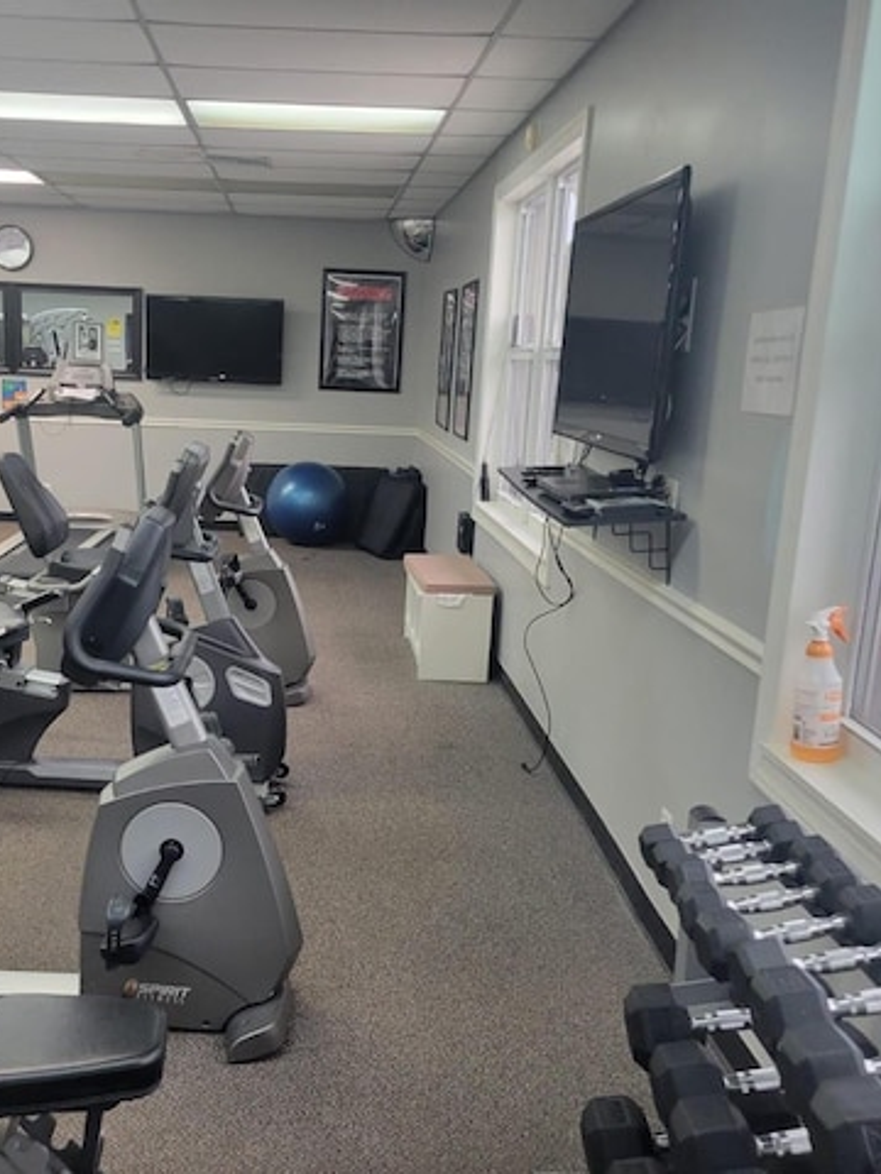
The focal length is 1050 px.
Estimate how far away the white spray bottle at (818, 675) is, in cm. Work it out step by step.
Opposite edges: (825, 609), (814, 763)
Physical size ≈ 29.6 cm
Apparent size = √((825 - 814)² + (763 - 609)²) = 154 px
Distance from the camera = focal length · physical size / apparent size = 1050 · 29.6 / 154 = 201.8 cm
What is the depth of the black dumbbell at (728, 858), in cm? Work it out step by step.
Opposite edges: (645, 866), (840, 859)
Physical size ≈ 29.2 cm
Apparent size = √((840 - 645)² + (866 - 859)²) = 195 px
Distance from the camera = focal length · physical size / apparent size = 1050 · 29.2 / 195 = 157.2 cm
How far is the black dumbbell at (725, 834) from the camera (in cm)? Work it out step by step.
Opposite edges: (638, 838), (794, 823)
Physical size ≈ 24.4 cm
Apparent size = √((794 - 638)² + (838 - 823)²) = 157 px
Distance from the camera = focal length · physical size / apparent size = 1050 · 24.4 / 157 = 163.2 cm
